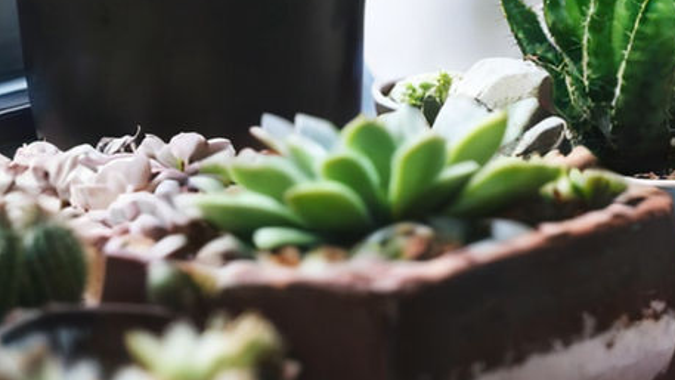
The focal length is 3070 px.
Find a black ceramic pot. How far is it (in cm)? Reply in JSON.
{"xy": [189, 46], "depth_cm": 113.0}
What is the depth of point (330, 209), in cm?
98.3
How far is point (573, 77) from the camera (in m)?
1.105
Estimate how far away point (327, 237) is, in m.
0.988
